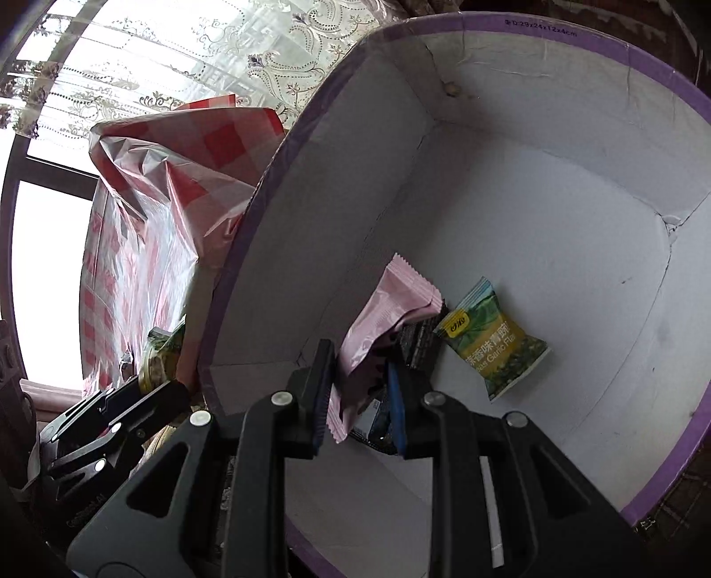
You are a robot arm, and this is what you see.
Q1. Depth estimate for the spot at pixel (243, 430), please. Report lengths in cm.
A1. Maybe 6.2 cm.

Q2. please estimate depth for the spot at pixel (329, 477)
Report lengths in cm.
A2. 17.0 cm.

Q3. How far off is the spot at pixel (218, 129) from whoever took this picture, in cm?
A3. Somewhere near 30.6 cm.

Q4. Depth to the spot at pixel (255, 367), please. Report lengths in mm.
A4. About 236 mm.

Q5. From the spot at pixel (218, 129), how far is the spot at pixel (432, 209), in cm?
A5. ~31.3 cm

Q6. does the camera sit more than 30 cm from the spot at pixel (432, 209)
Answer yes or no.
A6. No.

